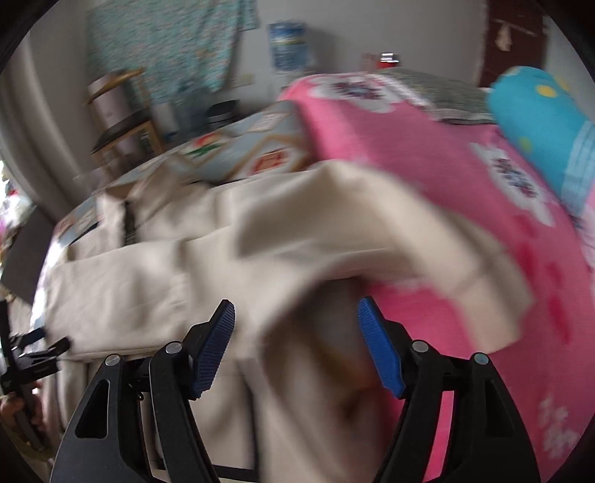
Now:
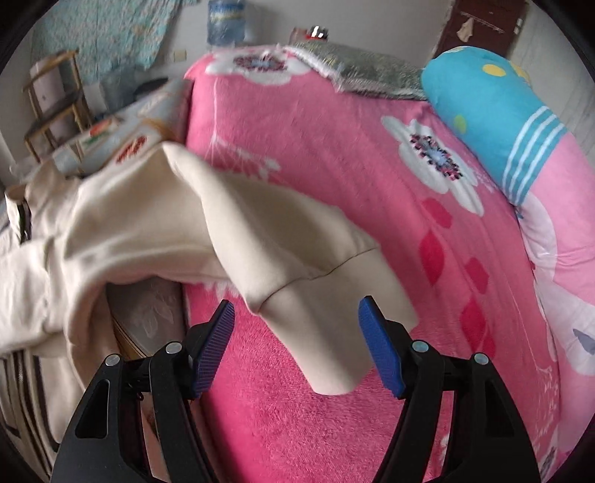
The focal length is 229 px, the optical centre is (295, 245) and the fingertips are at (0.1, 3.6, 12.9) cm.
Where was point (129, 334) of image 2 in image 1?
[323, 331]
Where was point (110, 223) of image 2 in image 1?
[287, 225]
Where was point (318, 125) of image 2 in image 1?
[434, 152]
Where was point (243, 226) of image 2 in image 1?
[446, 232]
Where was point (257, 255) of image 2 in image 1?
[459, 253]
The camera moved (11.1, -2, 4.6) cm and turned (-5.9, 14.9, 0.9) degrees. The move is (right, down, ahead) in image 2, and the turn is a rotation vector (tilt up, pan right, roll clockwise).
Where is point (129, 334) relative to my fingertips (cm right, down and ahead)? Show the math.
In image 1: (323, 331)
Lens distortion: too large to triangulate
Depth by eye ≈ 14.1 cm
Right of the camera ≈ -13.5 cm
Down from the camera ≈ 7.3 cm
Offset = (right, down, depth) − fingertips = (-13.5, 7.3, 14.1) − (0.1, 3.6, 12.9) = (-13.6, 3.7, 1.2) cm
Is that point where the fingertips would close? no
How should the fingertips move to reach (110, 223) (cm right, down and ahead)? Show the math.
In image 1: (287, 225)
Lens distortion: too large to triangulate
Depth by eye ≈ 15.7 cm
Right of the camera ≈ -16.8 cm
Down from the camera ≈ -2.1 cm
Offset = (right, down, depth) − fingertips = (-16.8, -2.1, 15.7) − (0.1, 3.6, 12.9) = (-16.9, -5.7, 2.8) cm
Is that point where the fingertips would close? no
